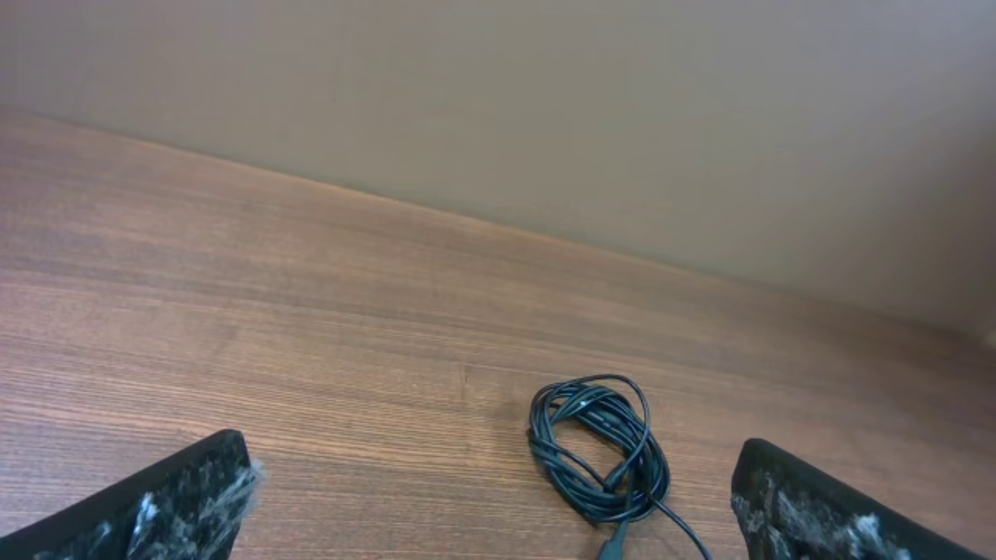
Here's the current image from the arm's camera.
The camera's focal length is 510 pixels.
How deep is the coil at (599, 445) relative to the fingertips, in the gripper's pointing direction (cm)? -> About 20.0 cm.
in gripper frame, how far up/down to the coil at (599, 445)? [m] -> You'd move 0.191 m down.
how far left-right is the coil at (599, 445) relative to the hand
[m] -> Best guess: 0.072 m to the right.
